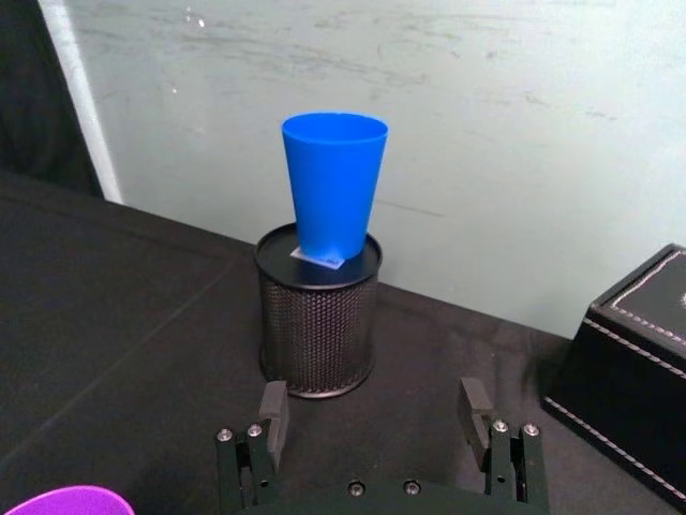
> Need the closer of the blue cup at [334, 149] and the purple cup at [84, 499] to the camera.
purple cup
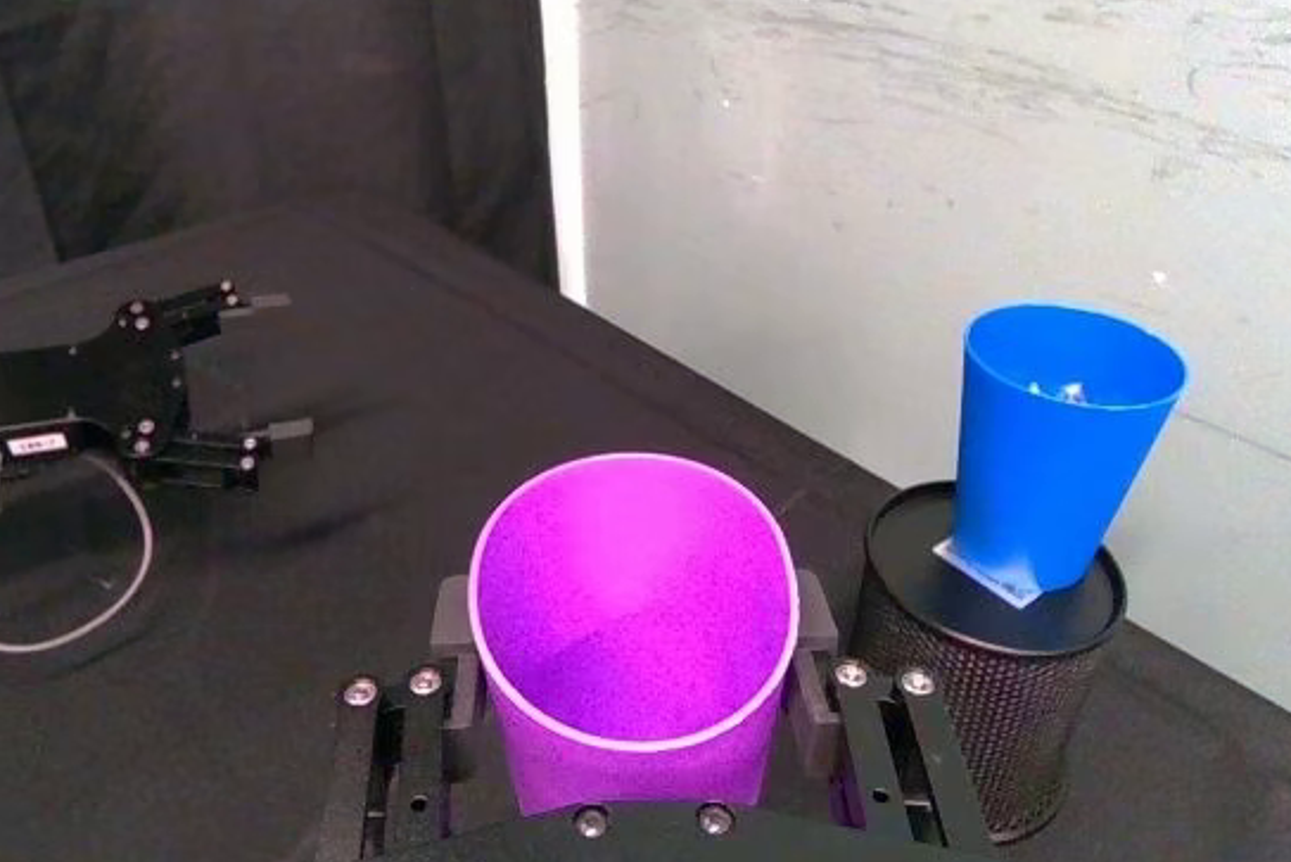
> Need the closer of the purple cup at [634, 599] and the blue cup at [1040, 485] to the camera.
purple cup
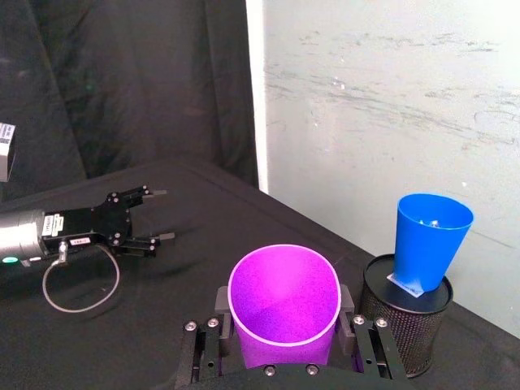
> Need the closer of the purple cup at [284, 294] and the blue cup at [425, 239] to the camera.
purple cup
